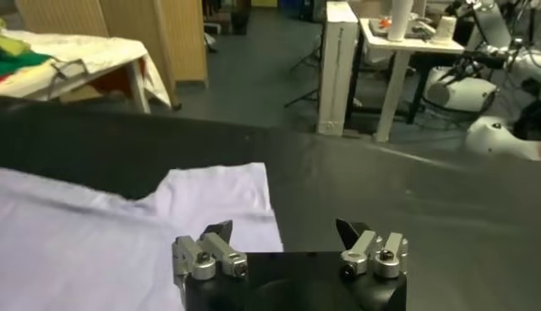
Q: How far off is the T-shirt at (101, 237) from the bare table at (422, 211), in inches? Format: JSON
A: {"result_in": 16.5}
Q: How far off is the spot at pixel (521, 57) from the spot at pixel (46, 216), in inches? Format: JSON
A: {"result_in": 63.5}
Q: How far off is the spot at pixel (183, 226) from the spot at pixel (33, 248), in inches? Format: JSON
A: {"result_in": 6.7}
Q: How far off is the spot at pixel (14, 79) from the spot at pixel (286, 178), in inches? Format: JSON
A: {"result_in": 32.8}
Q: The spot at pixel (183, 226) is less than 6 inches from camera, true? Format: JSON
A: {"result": false}
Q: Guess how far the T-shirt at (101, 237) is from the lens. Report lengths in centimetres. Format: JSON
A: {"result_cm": 34.1}
